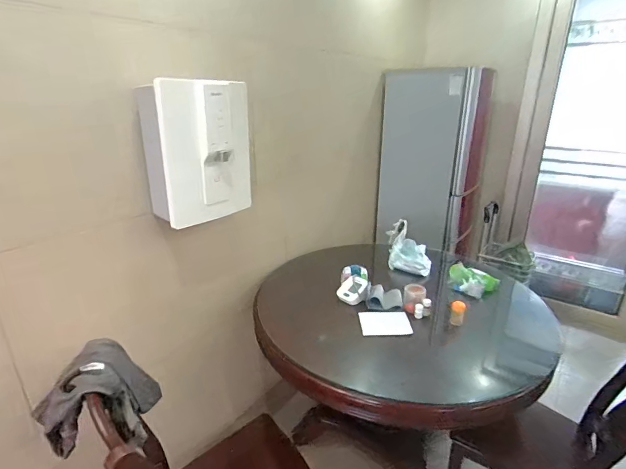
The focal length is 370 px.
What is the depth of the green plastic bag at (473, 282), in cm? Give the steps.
Opposite edges: (449, 269), (496, 289)
Real size ≈ 23.8 cm
Size in pixels = sqrt((496 - 449)^2 + (289 - 269)^2) = 51 px
Depth = focal length * real size / size in pixels = 370 * 23.8 / 51 = 172.7 cm
